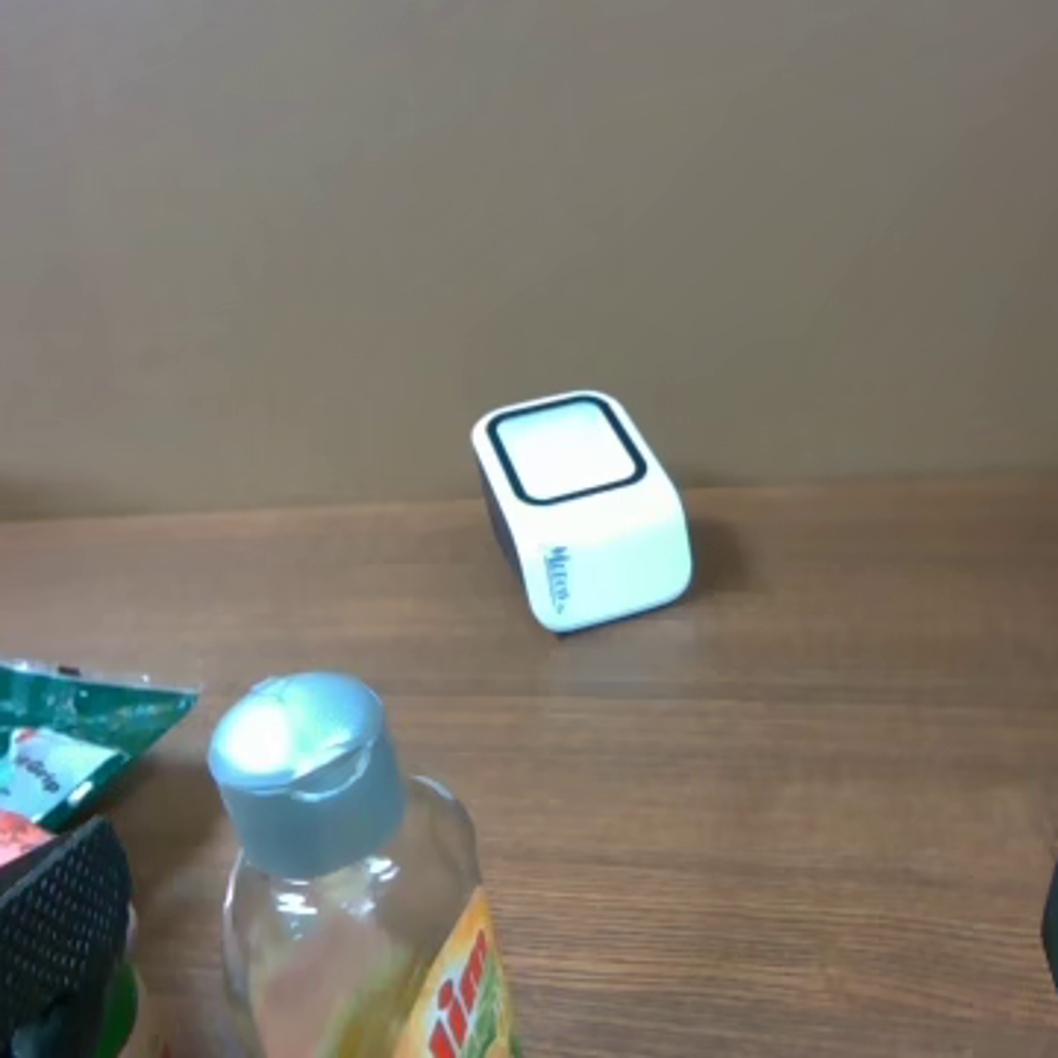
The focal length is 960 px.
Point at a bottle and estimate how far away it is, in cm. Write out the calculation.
Position in the image: (365, 971)
Opposite edges: (230, 879), (473, 860)
Size in the image = √((473 - 230)² + (879 - 860)²) = 244 px
Physical size ≈ 4.8 cm
Depth = focal length × physical size / size in the image = 960 × 4.8 / 244 = 18.9 cm
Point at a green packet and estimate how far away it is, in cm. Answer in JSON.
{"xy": [51, 724], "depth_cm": 39.2}
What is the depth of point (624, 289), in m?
0.584
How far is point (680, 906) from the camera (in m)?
0.326
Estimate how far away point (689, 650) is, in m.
0.466
